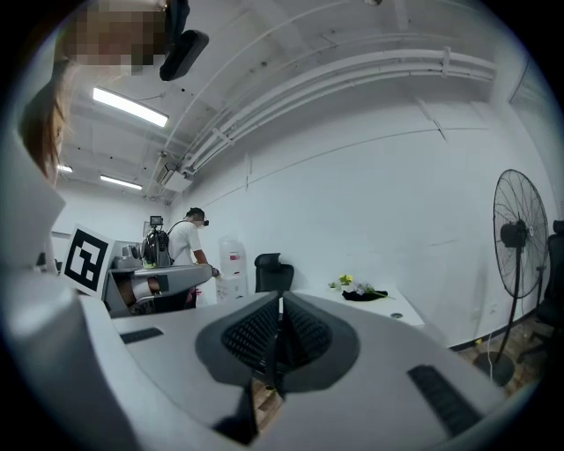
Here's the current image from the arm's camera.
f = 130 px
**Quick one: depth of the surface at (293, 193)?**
1398 mm.

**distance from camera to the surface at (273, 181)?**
1558 mm.

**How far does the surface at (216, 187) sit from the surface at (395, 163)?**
2614 mm.

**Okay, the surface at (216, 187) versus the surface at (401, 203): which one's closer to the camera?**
The surface at (401, 203).

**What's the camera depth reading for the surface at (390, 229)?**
887 mm.

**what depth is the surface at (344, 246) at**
1075 mm.

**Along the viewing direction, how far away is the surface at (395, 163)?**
890 mm.

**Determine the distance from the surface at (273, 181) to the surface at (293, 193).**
327 mm.

